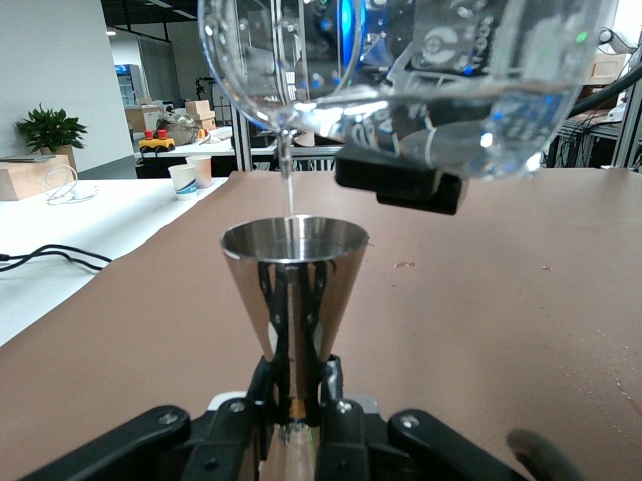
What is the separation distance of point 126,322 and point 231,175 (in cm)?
81.4

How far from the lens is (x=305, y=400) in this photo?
0.134m

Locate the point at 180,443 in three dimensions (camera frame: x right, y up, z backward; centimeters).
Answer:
(-4.0, -5.5, -10.7)

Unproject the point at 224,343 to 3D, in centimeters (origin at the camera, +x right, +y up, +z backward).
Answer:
(-10.9, -10.8, -42.4)

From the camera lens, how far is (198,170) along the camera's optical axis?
1.084 metres

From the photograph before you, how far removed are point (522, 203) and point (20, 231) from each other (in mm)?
1098

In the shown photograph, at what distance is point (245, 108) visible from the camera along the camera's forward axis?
0.128m

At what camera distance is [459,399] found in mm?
336

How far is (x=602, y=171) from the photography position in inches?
44.08

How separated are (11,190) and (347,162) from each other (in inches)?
50.14

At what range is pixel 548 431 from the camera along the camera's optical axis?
0.302 metres

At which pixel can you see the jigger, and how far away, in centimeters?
(295, 291), 10.7 centimeters

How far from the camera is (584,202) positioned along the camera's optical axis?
852 mm

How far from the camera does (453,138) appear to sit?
0.445 ft

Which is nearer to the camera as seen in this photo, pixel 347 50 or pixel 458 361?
pixel 347 50

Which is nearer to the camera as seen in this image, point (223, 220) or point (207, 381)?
point (207, 381)

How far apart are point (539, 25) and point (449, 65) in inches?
1.05

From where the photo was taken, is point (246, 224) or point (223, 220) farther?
point (223, 220)
